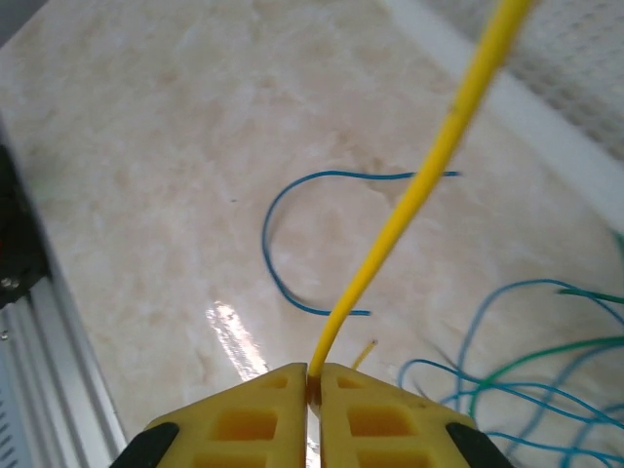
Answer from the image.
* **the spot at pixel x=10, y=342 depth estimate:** 35.8 cm
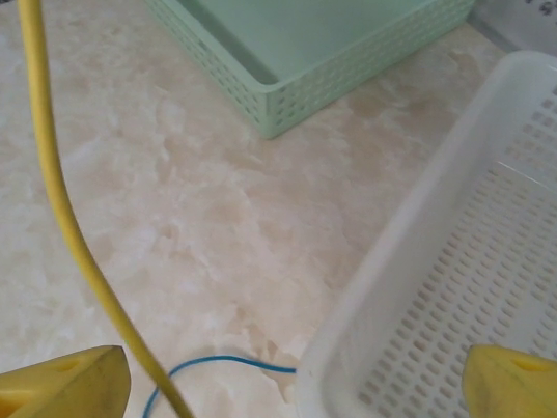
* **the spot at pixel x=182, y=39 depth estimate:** 42.6 cm
